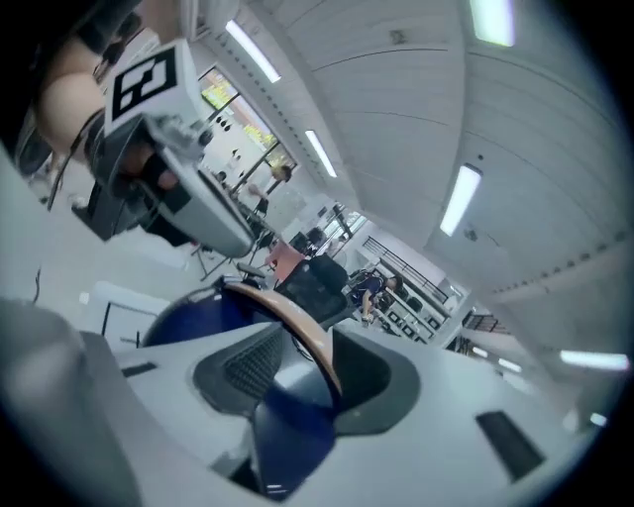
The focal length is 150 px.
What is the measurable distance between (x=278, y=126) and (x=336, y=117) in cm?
190.7

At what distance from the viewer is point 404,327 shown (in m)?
2.289

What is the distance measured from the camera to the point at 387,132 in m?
1.496

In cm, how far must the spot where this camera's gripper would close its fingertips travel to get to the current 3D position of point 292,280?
111.3

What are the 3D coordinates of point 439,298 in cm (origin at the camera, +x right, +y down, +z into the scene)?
(664.8, 241.5, 608.5)

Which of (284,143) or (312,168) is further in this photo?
(312,168)

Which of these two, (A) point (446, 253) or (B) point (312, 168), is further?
(B) point (312, 168)

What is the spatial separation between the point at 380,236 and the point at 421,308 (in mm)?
6030

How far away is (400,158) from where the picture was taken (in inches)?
67.57

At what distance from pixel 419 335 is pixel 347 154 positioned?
3586 mm

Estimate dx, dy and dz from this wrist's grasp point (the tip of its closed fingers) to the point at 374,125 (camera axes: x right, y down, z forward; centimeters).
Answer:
(87.4, -173.1, 143.9)

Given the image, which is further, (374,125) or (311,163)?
(311,163)

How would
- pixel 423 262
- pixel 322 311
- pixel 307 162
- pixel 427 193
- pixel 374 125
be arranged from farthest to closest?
pixel 423 262, pixel 307 162, pixel 427 193, pixel 374 125, pixel 322 311

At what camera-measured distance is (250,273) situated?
95.8cm

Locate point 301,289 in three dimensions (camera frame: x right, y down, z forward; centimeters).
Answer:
(-6.2, 29.4, 113.1)

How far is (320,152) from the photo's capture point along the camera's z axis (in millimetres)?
2605

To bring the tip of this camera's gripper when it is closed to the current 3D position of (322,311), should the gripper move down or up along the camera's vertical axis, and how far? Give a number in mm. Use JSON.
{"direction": "down", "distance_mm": 366}

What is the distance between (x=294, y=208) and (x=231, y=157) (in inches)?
92.43

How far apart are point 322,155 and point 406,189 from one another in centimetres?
169.1

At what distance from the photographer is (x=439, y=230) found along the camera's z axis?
7.166 feet

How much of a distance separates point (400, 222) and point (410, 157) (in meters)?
1.773

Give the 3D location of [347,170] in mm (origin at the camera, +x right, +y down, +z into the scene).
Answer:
(772, -1663, 2816)

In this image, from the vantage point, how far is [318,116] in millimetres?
1925

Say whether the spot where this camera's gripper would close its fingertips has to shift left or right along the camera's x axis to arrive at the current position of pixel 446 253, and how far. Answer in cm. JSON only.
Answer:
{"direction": "right", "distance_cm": 281.6}

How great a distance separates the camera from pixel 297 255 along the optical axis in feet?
8.193

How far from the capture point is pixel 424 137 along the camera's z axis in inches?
45.83

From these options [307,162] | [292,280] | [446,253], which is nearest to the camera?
[292,280]
